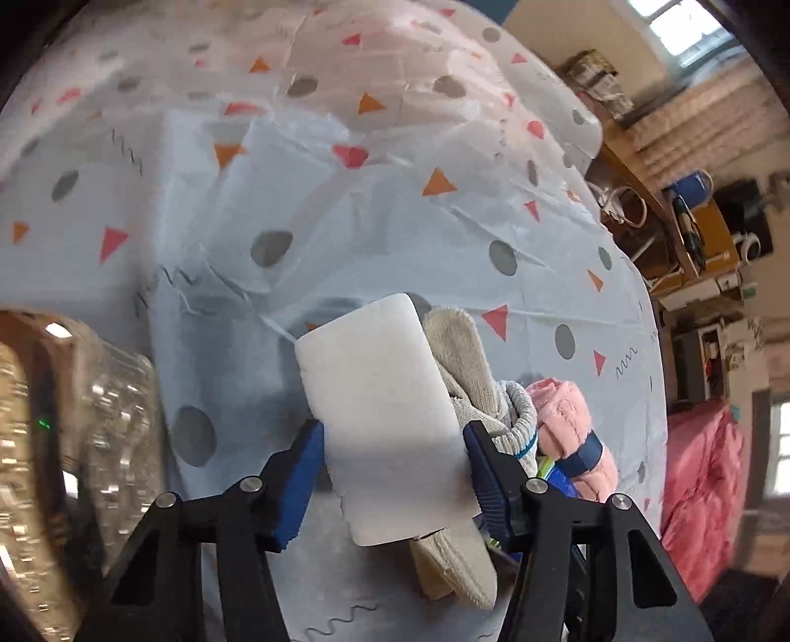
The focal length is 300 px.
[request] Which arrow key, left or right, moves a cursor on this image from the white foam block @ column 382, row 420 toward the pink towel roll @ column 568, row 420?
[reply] right
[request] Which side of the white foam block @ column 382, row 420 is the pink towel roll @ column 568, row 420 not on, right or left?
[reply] left
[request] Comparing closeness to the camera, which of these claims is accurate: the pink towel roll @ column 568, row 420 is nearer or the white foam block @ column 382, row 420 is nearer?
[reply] the white foam block is nearer
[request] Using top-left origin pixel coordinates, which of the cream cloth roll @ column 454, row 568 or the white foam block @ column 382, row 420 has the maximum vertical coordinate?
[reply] the cream cloth roll
